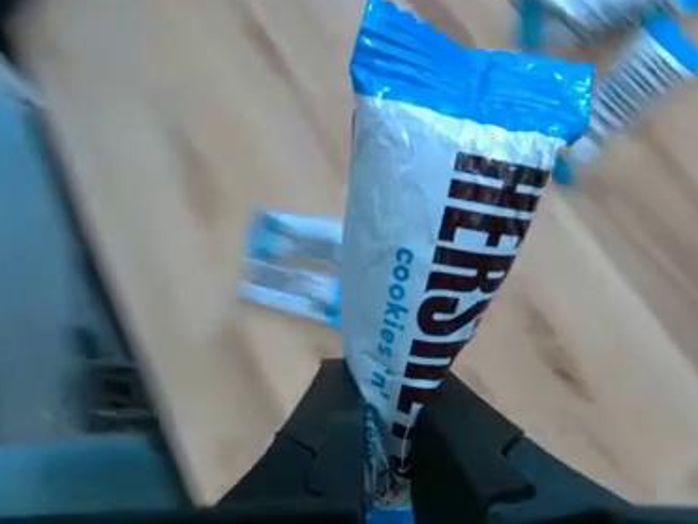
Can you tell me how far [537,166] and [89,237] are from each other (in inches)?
20.30

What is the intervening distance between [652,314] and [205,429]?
0.982ft

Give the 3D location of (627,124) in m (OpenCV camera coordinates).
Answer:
(0.144, -0.071, 0.319)

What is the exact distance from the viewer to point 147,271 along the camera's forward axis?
1.580 ft

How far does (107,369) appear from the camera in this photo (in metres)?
0.45

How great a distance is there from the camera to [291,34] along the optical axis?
0.44 meters

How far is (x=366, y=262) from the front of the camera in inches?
3.24

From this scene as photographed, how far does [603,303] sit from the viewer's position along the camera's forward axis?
313 millimetres

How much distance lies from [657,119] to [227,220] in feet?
0.93

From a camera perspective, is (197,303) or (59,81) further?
(59,81)

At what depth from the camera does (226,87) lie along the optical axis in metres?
0.47

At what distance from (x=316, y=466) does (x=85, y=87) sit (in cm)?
57.2

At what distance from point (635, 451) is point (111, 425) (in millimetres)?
339

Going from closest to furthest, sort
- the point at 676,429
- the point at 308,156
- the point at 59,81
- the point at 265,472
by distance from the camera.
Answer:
the point at 265,472 → the point at 676,429 → the point at 308,156 → the point at 59,81

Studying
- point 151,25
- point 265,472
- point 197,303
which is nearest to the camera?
point 265,472

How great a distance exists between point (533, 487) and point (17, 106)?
673 mm

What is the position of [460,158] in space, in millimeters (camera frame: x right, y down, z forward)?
(13, -12, 72)

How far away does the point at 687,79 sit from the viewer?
308 mm

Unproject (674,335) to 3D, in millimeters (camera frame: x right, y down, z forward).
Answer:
(158, 36, 296)

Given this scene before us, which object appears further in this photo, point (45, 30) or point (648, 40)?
point (45, 30)

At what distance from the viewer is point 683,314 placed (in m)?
0.29

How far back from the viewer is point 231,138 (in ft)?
1.50

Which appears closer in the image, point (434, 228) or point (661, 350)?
point (434, 228)
